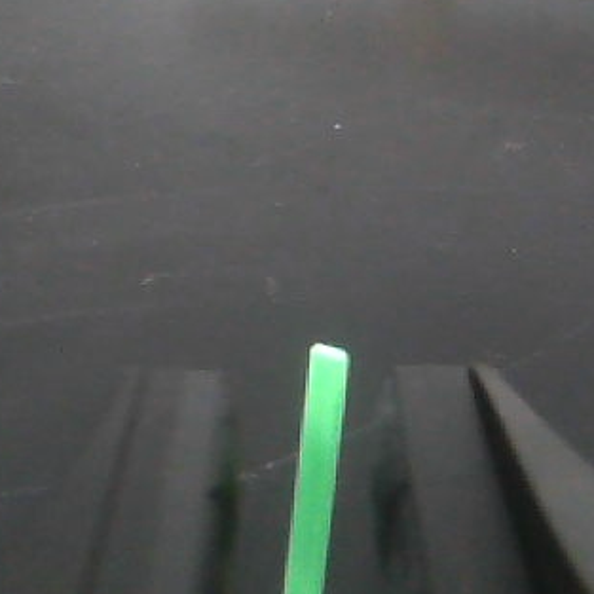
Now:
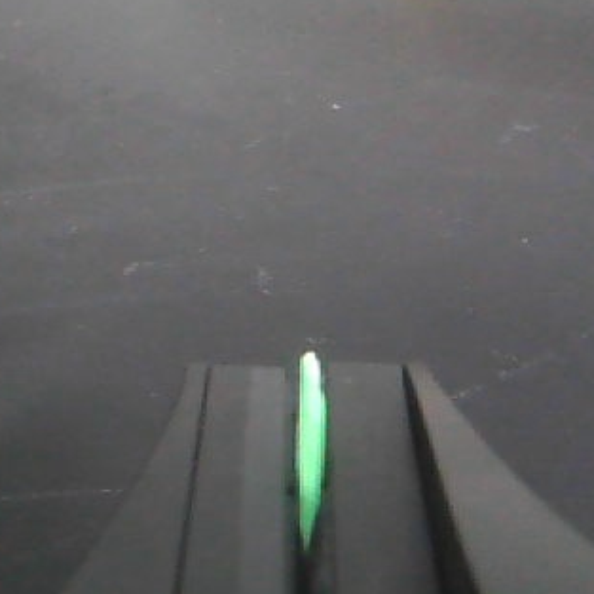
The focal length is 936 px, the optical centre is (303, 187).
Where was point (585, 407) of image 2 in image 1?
[570, 401]
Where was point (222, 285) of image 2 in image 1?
[235, 294]
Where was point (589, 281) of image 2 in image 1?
[574, 287]
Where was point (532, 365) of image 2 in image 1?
[521, 364]
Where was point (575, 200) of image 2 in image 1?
[562, 212]
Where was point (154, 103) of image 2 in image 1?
[166, 124]
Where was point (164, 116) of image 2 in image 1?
[176, 137]
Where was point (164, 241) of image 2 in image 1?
[179, 254]
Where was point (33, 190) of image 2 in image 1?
[54, 207]
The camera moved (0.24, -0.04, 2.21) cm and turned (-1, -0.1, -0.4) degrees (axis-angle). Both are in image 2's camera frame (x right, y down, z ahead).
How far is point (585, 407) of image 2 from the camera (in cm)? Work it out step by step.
Same point in image 1: (570, 401)
Lens distortion: small
Without the rotation = (570, 401) rotated by (1, 0.1, 0.4) degrees = (569, 386)
Disparity in y = 386 - 407 = -21 px
Pixels from centre = 386 - 187 = 199 px
Depth = (focal length · move down - pixels from centre · move ahead) / disparity = (936 · (-0.04) - 199 · 2.21) / (-21) = (-37.44 - 439.79) / (-21) = -477.23 / (-21) = 22.7 cm
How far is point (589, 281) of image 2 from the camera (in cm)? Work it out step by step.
Same point in image 1: (574, 287)
Lens distortion: small
Without the rotation = (574, 287) rotated by (1, 0.1, 0.4) degrees = (575, 272)
Disparity in x = 575 - 589 = -14 px
Pixels from centre = 575 - 303 = 272 px
Depth = (focal length · move right - pixels from centre · move ahead) / disparity = (936 · 0.24 - 272 · 2.21) / (-14) = (224.64 - 601.12) / (-14) = -376.48 / (-14) = 26.9 cm
